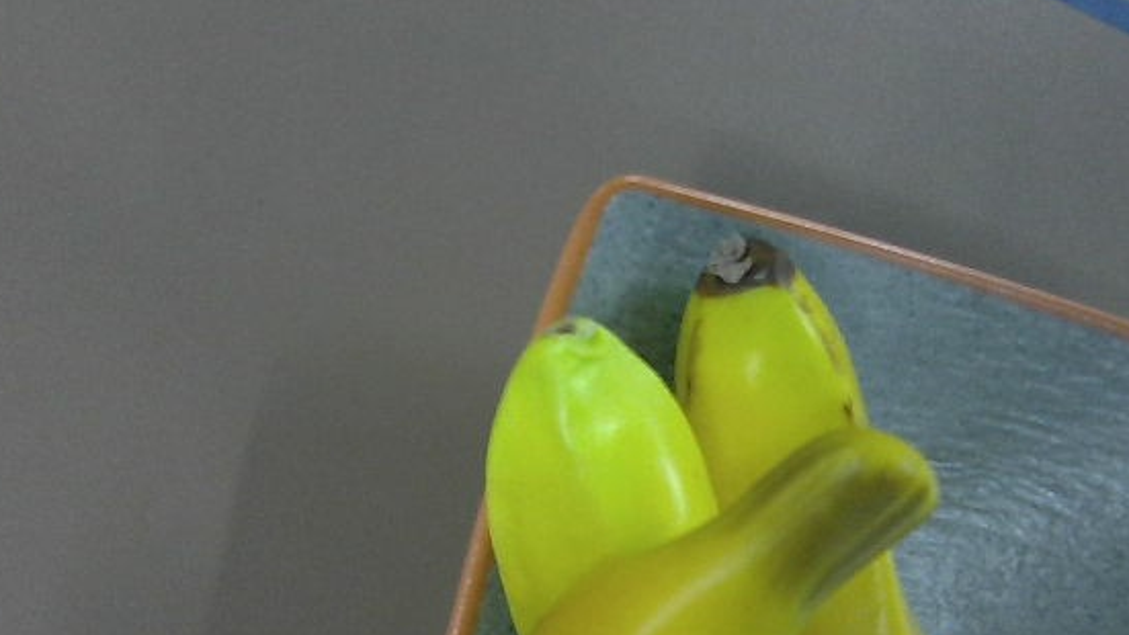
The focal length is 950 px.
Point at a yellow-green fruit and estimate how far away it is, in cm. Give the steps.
Position in the image: (597, 476)
Opposite edges: (488, 514), (673, 395)
Apparent size = sqrt((673 - 488)^2 + (514 - 395)^2) = 220 px
True size ≈ 3.7 cm
Distance = focal length * true size / apparent size = 950 * 3.7 / 220 = 16.0 cm
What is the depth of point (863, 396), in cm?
21.2
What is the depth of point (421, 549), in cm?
23.3
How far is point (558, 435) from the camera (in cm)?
15.2
